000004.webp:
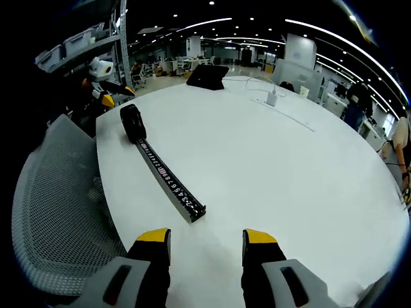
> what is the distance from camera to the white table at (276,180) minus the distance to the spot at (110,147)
around -63mm
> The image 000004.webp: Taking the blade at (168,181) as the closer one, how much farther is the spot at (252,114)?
around 193mm
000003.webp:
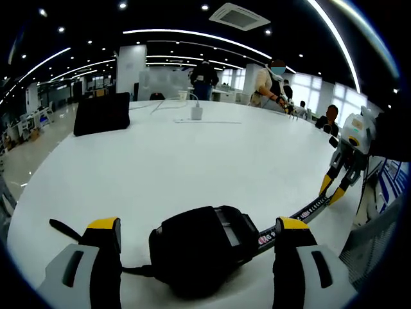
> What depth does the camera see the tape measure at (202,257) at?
around 67mm
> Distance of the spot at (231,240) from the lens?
around 66mm
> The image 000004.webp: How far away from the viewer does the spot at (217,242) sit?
around 158mm
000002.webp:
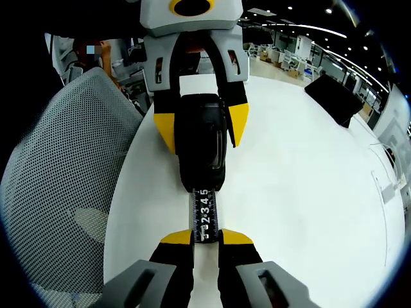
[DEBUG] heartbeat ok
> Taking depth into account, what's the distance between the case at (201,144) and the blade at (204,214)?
around 66mm
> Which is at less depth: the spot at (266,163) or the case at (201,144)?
the case at (201,144)
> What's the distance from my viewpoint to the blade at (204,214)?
around 123mm
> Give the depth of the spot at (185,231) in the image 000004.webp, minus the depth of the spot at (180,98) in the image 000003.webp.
-764mm
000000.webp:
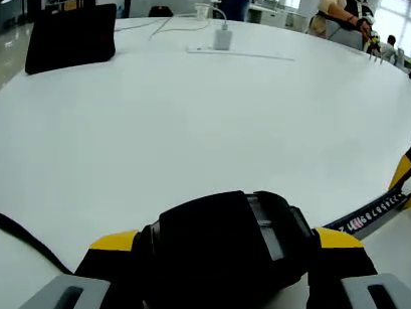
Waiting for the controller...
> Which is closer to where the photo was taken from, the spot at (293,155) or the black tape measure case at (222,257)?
the black tape measure case at (222,257)
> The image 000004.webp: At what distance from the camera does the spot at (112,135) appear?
around 328mm
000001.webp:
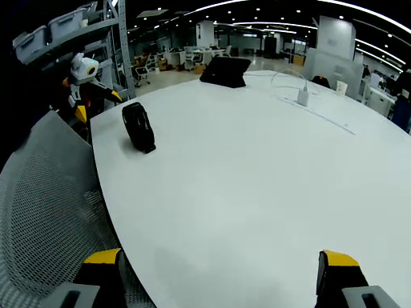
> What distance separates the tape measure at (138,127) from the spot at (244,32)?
around 6363mm
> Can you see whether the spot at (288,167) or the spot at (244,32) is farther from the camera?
the spot at (244,32)
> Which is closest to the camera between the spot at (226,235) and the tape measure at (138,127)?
the spot at (226,235)
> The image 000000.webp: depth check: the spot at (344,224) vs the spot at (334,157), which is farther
the spot at (334,157)
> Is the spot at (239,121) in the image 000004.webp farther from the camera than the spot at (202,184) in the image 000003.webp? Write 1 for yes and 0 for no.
1
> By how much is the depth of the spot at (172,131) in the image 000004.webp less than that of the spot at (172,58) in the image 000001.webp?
3866mm
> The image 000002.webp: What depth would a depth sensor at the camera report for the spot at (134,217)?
around 132mm
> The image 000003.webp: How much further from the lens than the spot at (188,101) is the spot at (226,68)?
around 4650mm
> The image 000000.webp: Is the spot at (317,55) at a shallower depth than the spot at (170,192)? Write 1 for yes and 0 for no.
0
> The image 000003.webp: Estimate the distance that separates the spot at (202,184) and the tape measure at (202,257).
around 165mm
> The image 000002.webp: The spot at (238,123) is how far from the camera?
around 129mm
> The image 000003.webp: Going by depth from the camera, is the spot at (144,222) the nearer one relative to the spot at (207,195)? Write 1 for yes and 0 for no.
1
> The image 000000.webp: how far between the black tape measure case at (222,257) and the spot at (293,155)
around 199mm
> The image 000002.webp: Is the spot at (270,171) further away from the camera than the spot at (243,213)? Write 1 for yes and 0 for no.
1
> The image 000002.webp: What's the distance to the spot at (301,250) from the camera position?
around 103mm
